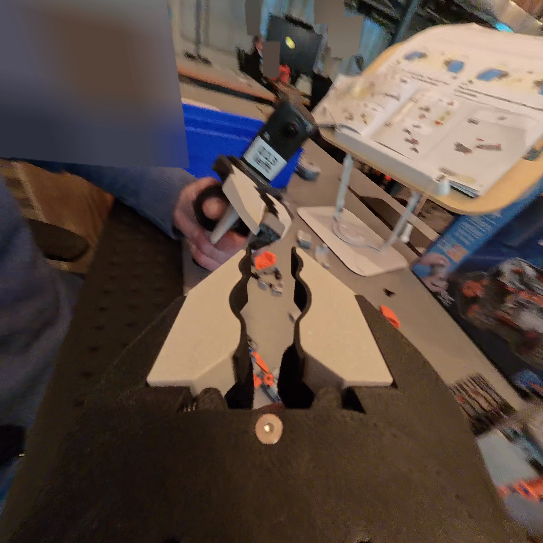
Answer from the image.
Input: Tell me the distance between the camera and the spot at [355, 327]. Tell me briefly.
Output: I'd say 0.079 metres.
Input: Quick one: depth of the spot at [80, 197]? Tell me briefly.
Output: The depth is 0.661 metres.
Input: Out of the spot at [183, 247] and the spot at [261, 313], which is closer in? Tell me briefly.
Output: The spot at [261, 313], it seems.
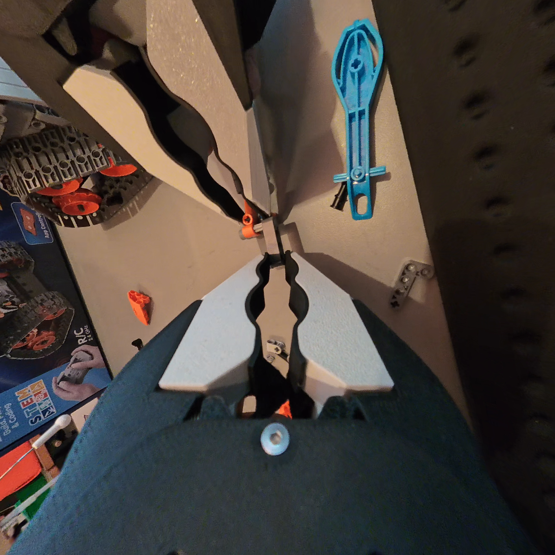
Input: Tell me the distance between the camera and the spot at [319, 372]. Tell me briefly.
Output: I'd say 0.067 metres.
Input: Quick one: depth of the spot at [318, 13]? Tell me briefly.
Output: The depth is 0.131 metres.
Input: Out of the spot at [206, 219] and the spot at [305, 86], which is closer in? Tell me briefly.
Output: The spot at [305, 86], it seems.
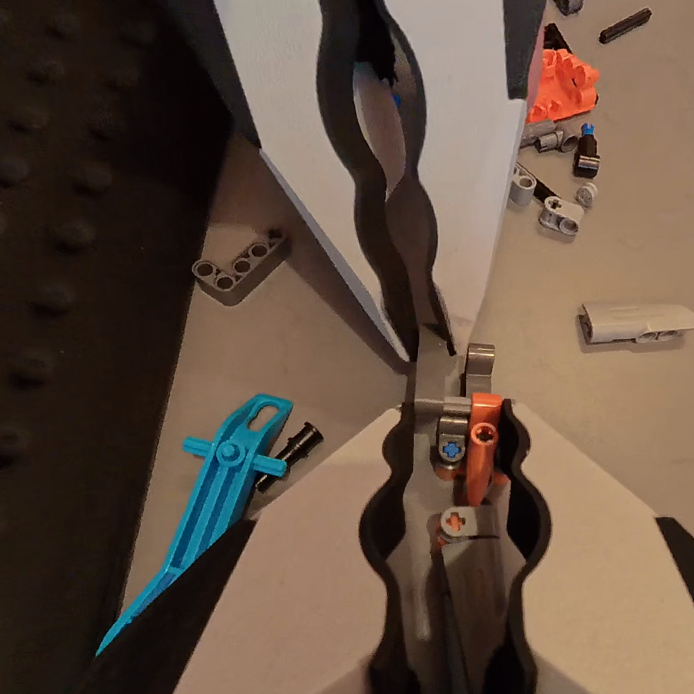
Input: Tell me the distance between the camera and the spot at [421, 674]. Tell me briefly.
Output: I'd say 0.131 metres.
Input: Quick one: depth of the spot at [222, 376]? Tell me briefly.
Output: The depth is 0.185 metres.
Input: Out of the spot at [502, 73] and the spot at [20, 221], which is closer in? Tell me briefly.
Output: The spot at [502, 73], it seems.
